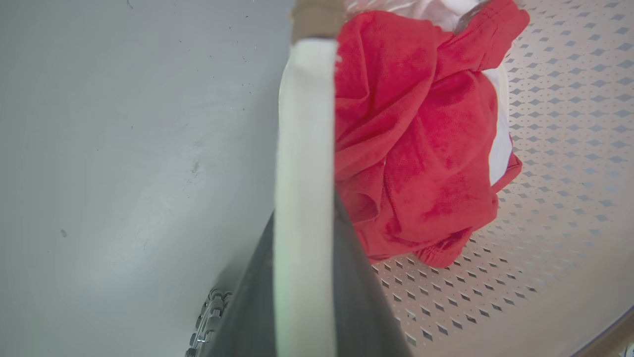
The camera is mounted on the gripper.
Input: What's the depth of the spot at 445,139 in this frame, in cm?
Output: 19.4 centimetres
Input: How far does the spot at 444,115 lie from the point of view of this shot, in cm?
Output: 19.4 centimetres
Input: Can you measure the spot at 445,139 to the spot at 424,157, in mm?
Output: 23 millimetres
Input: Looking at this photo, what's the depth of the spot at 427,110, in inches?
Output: 7.7 inches
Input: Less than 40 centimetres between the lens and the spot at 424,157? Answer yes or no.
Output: Yes
